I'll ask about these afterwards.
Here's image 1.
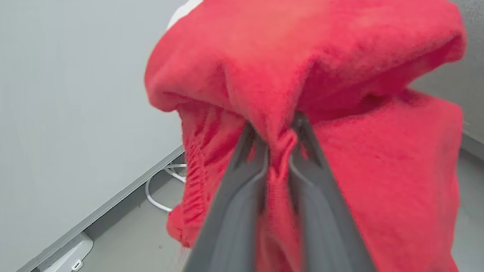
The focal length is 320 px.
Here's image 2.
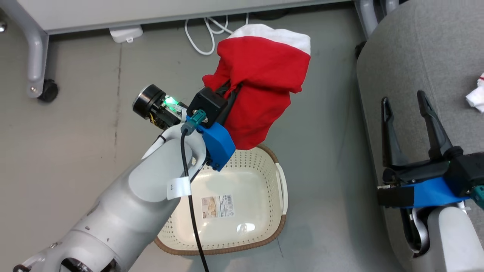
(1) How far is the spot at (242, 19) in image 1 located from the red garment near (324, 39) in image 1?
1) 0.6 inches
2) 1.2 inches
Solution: 2) 1.2 inches
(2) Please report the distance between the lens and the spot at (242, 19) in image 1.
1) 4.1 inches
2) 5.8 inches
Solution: 1) 4.1 inches
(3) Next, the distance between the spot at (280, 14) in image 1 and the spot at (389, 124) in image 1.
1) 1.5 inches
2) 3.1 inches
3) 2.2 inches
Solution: 3) 2.2 inches
